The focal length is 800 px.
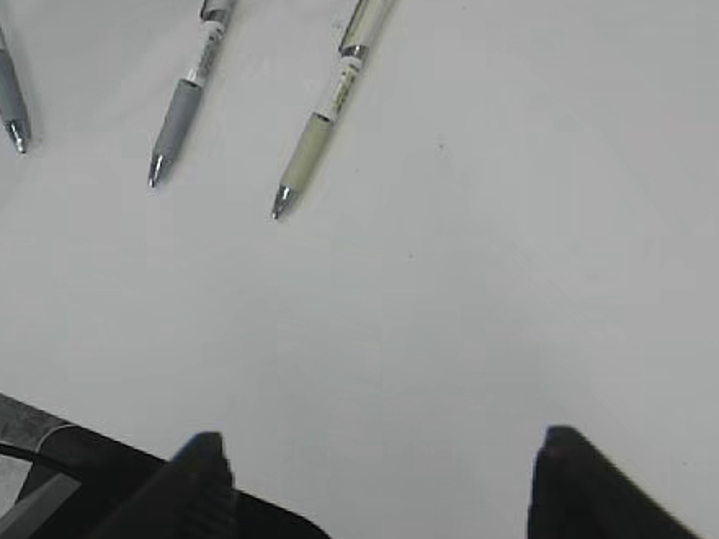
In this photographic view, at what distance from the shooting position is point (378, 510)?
381mm

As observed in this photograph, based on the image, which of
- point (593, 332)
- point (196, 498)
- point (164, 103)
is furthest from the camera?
point (164, 103)

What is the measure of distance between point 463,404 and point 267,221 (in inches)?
5.21

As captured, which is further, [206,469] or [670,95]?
[670,95]

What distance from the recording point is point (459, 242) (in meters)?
0.389

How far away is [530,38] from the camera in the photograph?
39.6 centimetres

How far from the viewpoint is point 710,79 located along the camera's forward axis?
38.1cm

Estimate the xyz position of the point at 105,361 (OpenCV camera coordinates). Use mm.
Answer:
(-127, 46, 407)

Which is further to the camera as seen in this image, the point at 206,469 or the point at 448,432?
the point at 448,432

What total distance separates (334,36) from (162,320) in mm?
167

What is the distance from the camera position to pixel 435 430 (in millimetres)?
381

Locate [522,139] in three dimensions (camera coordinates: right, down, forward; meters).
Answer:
(0.079, -0.063, 0.391)

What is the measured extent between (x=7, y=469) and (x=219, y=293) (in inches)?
37.15

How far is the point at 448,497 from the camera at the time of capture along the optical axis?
377 mm

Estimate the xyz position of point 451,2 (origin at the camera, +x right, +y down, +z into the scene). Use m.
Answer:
(0.046, -0.134, 0.404)

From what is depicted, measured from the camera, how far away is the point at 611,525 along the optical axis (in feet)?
0.286

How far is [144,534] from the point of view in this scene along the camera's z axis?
8.8 centimetres

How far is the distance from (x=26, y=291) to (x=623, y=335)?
0.297 metres

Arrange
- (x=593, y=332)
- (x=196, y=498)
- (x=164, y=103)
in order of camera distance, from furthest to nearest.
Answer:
1. (x=164, y=103)
2. (x=593, y=332)
3. (x=196, y=498)

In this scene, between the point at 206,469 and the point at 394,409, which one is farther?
the point at 394,409

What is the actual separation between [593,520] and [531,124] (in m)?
0.323

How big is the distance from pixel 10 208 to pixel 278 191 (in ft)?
0.468

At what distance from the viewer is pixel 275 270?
1.313 feet
